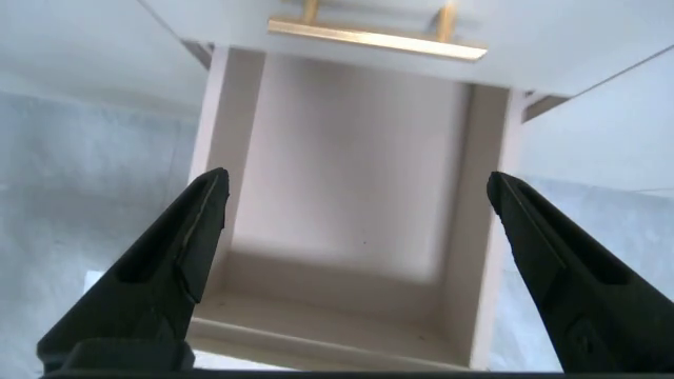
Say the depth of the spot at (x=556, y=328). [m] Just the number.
0.088
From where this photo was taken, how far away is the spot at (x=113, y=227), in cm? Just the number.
89.9
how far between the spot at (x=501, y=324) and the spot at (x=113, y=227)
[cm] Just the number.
101.4
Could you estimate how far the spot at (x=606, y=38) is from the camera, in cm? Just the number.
23.7
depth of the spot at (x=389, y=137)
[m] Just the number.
0.509
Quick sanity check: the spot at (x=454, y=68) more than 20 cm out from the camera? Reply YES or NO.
YES
